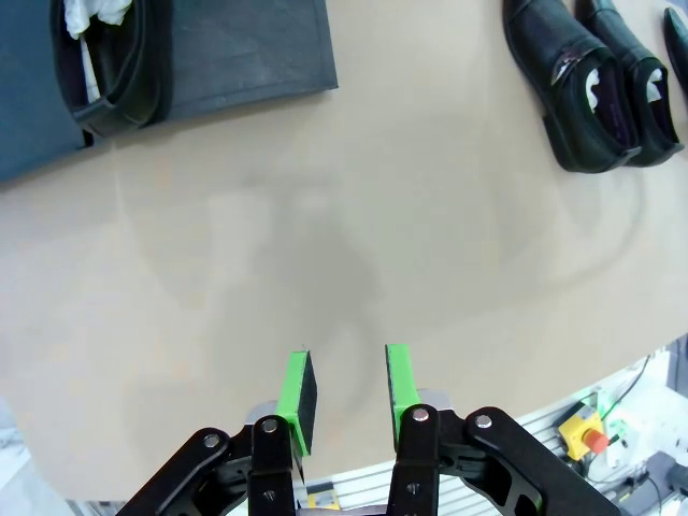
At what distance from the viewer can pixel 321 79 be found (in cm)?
29.4

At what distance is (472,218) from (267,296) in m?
0.225

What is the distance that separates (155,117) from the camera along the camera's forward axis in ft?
0.906

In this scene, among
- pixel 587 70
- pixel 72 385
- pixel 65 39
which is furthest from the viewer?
pixel 72 385

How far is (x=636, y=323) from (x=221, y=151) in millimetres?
588

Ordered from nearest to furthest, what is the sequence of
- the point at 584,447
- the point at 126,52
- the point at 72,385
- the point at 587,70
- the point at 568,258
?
the point at 126,52, the point at 587,70, the point at 72,385, the point at 568,258, the point at 584,447

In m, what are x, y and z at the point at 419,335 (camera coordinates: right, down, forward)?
(0.078, 0.076, 0.402)

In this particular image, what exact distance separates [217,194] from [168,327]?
0.464ft

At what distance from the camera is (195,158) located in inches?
13.59

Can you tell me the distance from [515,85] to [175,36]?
0.355m

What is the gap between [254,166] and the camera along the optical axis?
1.166 feet

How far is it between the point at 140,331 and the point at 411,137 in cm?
33.8

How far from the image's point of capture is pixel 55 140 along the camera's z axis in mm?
261

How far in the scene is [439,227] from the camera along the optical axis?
39.0 cm

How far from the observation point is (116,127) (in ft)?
0.731

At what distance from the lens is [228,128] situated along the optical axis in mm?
347

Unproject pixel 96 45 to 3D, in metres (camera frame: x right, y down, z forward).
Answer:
(-0.188, -0.165, 0.218)

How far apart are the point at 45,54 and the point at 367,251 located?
14.26 inches

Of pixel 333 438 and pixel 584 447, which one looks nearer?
pixel 333 438

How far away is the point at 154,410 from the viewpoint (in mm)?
367

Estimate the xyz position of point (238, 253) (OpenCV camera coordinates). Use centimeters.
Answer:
(-10.2, -1.0, 36.3)

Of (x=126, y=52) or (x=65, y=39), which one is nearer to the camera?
(x=65, y=39)

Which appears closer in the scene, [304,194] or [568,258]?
[304,194]
